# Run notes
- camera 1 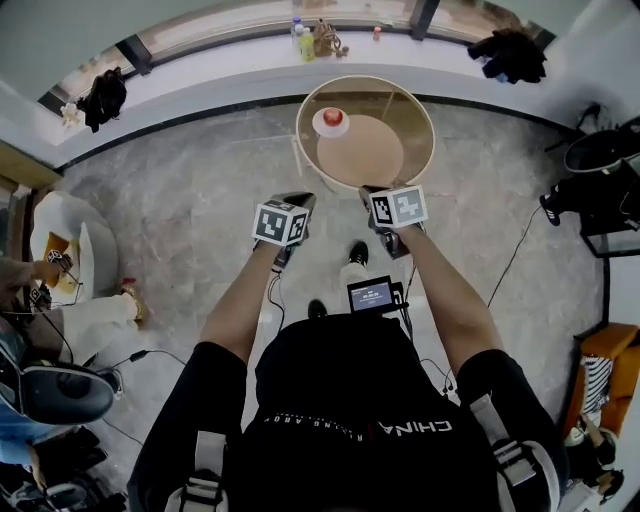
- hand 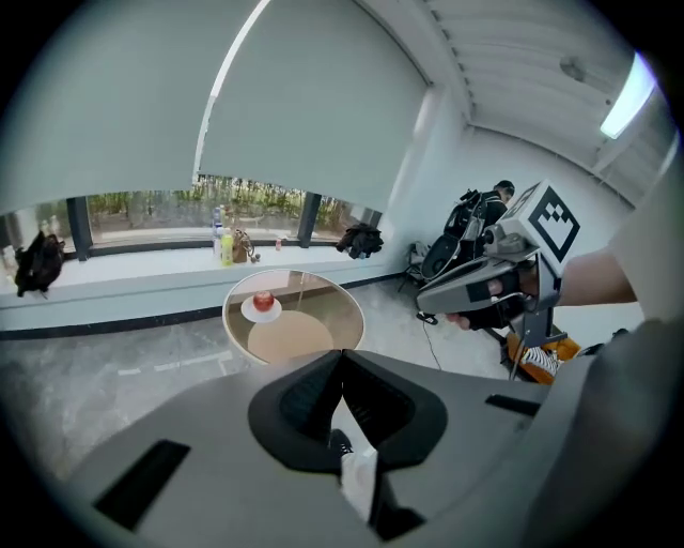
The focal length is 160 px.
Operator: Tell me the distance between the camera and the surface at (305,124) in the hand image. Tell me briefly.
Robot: Somewhere near 88.5 centimeters.
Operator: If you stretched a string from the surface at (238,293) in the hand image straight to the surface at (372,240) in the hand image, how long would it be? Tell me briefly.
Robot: The distance is about 153.0 centimeters.
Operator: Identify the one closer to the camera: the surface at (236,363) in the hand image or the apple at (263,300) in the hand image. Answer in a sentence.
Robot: The apple at (263,300) in the hand image is nearer the lens.
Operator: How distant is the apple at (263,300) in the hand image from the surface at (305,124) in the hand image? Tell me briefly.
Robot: Straight line: 119.4 centimeters.
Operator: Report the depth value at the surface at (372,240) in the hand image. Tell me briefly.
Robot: It's about 185.6 centimeters away.
